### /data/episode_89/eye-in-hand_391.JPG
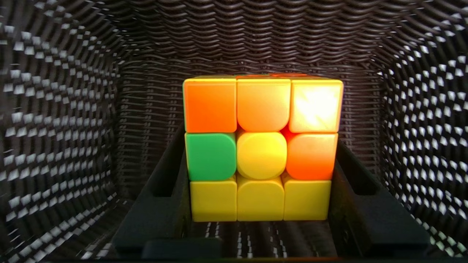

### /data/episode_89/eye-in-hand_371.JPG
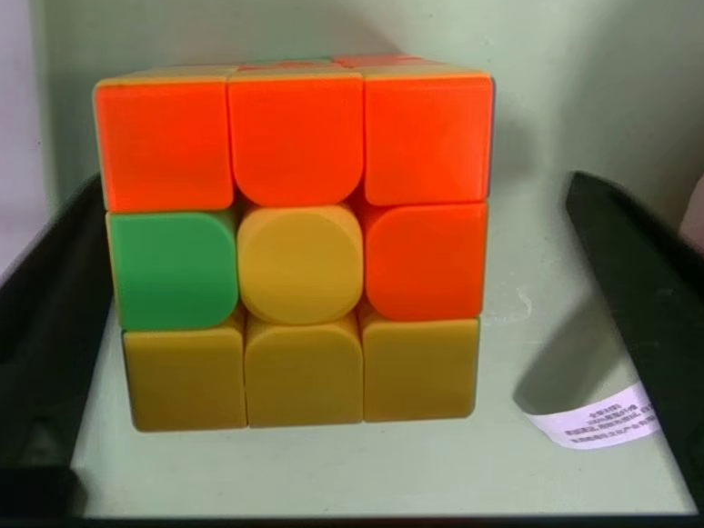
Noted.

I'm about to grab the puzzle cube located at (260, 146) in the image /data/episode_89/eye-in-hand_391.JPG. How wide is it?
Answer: 0.020 metres.
